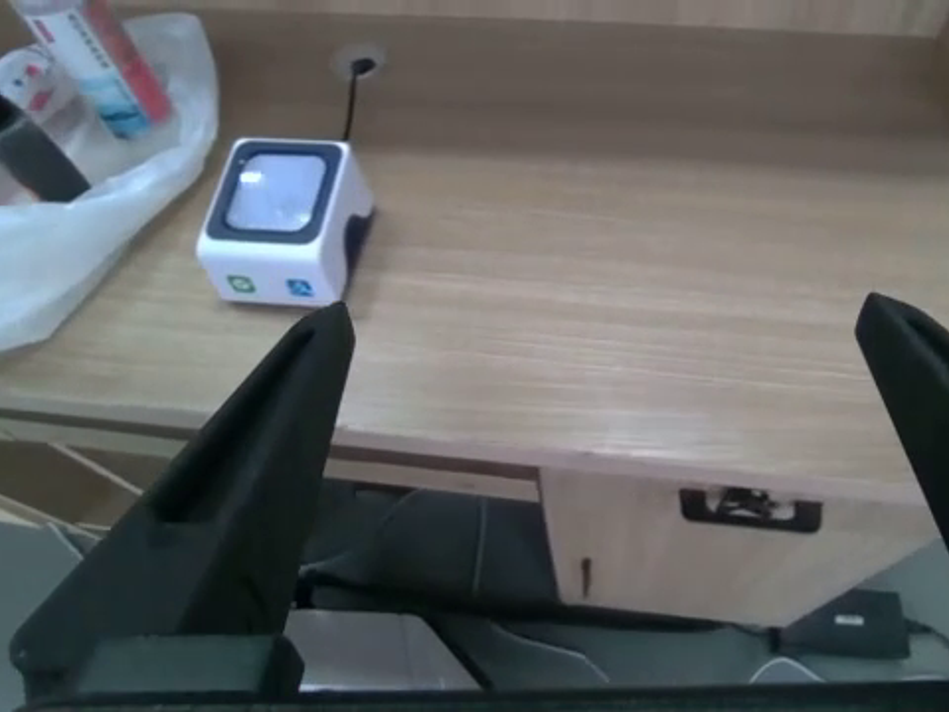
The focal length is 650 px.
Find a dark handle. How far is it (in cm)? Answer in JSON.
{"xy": [748, 511], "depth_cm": 47.5}
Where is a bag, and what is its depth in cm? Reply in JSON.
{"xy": [14, 258], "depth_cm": 44.3}
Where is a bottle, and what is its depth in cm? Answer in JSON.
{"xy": [14, 141], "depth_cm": 46.2}
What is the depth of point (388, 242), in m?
0.521
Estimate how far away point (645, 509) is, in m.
0.540
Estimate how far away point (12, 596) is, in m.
1.078
